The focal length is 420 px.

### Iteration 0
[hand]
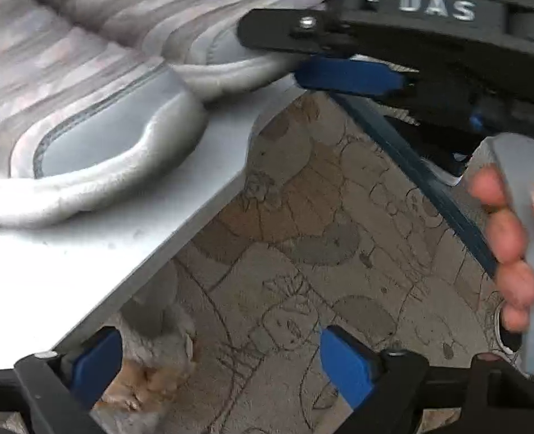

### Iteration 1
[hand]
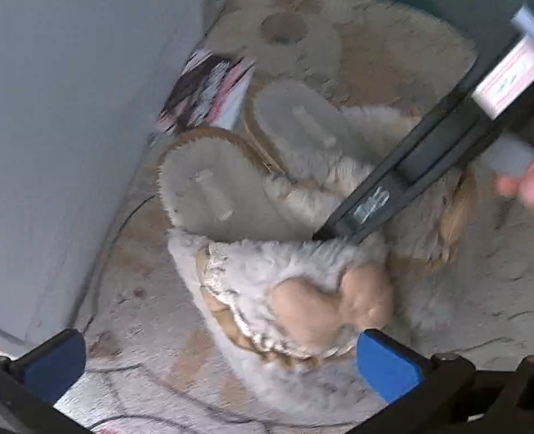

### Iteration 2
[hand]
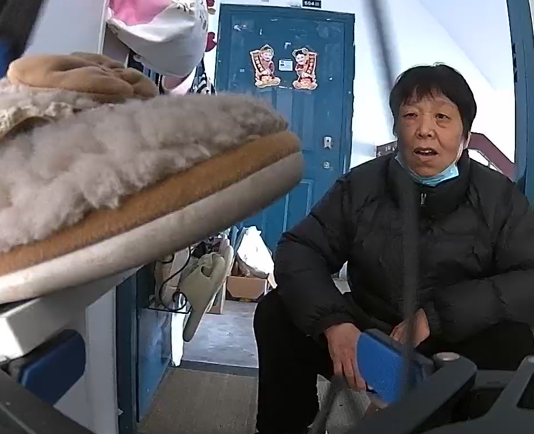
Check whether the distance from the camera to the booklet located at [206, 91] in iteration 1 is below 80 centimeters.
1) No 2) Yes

2)

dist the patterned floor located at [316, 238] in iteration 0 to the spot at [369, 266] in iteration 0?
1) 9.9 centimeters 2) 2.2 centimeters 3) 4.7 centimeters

1)

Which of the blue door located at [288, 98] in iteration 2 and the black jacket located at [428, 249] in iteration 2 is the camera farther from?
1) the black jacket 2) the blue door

2)

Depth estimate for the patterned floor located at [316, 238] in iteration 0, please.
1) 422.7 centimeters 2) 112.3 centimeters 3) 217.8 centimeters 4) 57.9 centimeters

4)

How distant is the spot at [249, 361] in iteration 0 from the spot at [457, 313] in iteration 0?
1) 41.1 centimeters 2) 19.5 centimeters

1)

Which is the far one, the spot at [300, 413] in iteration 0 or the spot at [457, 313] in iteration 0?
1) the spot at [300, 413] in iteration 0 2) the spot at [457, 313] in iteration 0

2)

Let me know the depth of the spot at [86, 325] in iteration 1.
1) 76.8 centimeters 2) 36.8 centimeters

2)

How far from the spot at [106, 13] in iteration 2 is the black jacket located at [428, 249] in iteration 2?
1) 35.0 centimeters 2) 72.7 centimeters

2)

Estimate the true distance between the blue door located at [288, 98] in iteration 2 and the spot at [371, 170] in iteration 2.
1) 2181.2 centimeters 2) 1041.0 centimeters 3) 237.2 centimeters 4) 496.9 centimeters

3)

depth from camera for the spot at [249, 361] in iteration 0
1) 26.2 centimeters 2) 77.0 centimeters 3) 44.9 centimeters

3)

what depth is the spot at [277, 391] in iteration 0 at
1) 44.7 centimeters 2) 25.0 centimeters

1)

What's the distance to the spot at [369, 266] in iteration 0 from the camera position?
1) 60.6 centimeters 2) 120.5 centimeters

1)

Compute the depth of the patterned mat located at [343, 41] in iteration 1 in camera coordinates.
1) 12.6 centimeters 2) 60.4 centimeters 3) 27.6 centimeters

2)

